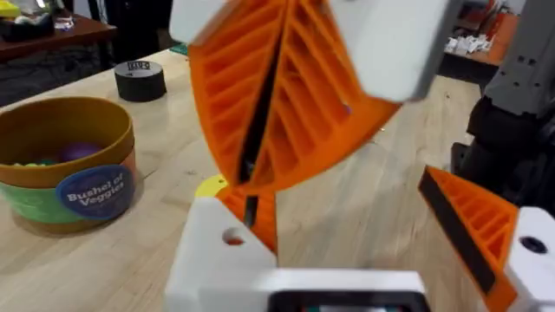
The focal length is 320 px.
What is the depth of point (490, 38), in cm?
168.7
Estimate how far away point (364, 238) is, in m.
0.37
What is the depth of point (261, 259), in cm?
12.5
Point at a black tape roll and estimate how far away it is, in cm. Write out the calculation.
Pixel: (141, 80)
Endpoints: (116, 84), (164, 77)
Span in the image = sqrt((164 - 116)**2 + (84 - 77)**2) = 49 px
Physical span ~ 8.6 cm
Distance from the camera = focal length * physical span / span in the image = 320 * 8.6 / 49 = 56.2 cm
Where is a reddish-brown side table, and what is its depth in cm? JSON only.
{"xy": [66, 36], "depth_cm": 119.7}
